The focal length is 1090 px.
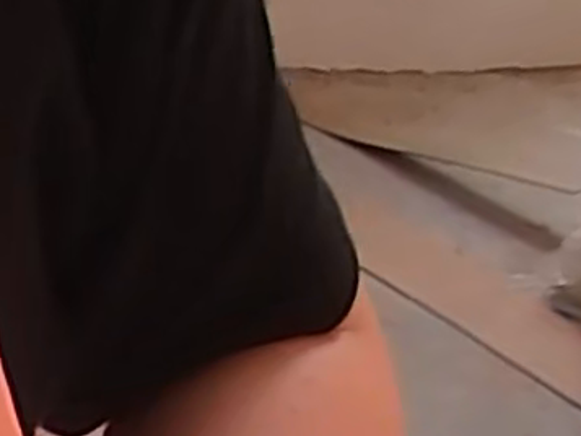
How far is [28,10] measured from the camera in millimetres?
208

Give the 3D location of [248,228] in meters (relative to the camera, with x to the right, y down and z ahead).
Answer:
(-0.011, 0.003, 0.285)

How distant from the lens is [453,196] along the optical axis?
1.684 m

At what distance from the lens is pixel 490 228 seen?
155.2 centimetres

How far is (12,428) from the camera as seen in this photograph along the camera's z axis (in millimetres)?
215

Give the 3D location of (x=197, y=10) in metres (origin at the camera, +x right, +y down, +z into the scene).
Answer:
(-0.022, -0.049, 0.254)

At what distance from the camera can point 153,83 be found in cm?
24.1

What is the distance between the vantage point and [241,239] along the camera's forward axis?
28.4cm

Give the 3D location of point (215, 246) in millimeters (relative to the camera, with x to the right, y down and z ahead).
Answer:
(-19, 7, 279)

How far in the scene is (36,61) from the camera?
21.0 centimetres

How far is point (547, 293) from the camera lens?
137.1 cm

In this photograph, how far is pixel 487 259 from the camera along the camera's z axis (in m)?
1.517
